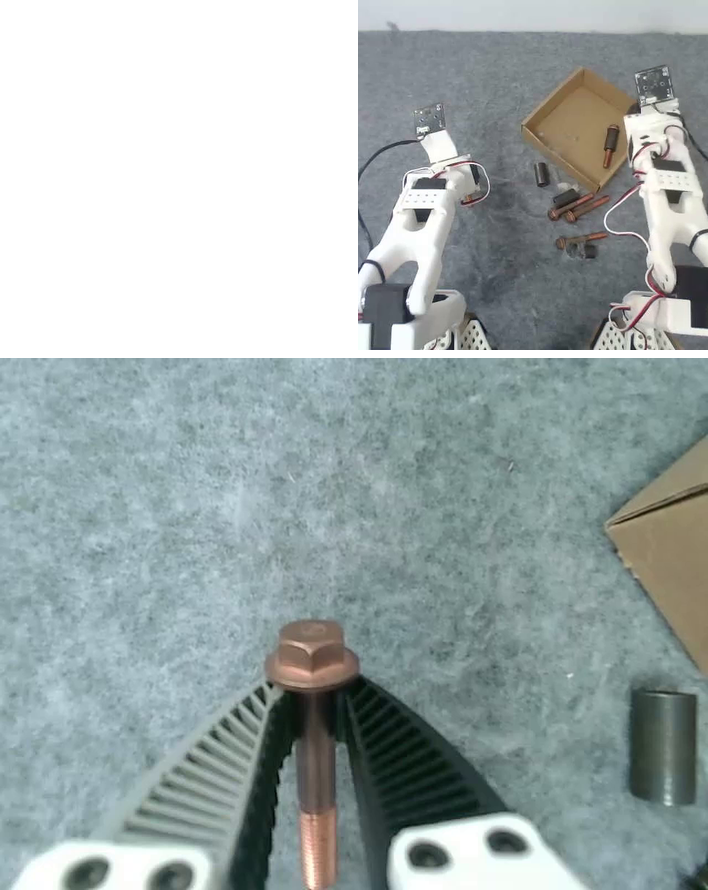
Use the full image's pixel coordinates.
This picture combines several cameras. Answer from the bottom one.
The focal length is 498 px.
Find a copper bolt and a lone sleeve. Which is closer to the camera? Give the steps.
Copper bolt: at (316, 726), depth ≈ 11.8 cm
Lone sleeve: at (664, 747), depth ≈ 15.9 cm
Depths: 11.8 < 15.9
Closer: copper bolt
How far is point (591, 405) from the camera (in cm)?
18.4
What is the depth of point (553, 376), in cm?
18.3
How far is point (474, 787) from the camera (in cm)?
8.8
